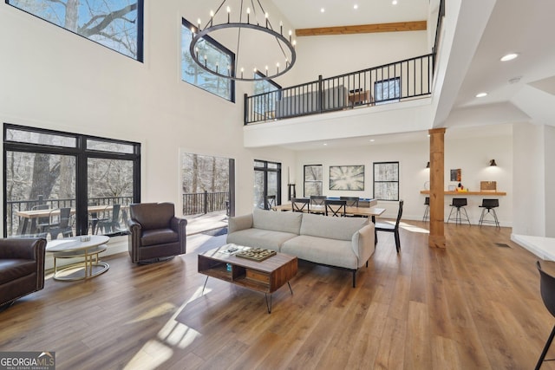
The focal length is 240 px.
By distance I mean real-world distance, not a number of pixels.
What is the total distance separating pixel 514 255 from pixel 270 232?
438 centimetres

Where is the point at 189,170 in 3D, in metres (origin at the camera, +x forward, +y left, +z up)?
(9.09, 3.36, 0.56)

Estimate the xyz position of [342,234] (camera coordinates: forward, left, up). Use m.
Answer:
(3.59, -0.97, -0.74)

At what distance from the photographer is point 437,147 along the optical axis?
491 centimetres

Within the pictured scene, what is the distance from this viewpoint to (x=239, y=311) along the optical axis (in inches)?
96.1

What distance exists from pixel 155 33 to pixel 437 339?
6.54 metres

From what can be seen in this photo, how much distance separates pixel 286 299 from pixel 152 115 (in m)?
4.34

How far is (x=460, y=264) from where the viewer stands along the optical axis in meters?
3.83

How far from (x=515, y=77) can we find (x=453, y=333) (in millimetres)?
3212

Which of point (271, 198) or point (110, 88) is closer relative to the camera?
point (110, 88)

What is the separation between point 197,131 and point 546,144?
725cm

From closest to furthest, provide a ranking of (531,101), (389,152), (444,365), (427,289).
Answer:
1. (444,365)
2. (427,289)
3. (531,101)
4. (389,152)

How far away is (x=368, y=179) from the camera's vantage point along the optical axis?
8773 mm

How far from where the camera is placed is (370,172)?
28.7ft

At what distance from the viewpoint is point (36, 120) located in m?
3.38

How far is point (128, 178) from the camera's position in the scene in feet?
15.1

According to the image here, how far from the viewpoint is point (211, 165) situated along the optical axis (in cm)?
992

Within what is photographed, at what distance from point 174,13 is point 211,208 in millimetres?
6291

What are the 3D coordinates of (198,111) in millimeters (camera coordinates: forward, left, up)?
(5824, 1941, 1803)

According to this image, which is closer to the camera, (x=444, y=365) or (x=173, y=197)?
(x=444, y=365)

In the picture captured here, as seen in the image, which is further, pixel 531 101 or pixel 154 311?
pixel 531 101

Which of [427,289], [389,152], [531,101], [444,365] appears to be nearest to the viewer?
[444,365]

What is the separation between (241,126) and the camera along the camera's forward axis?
23.7 feet
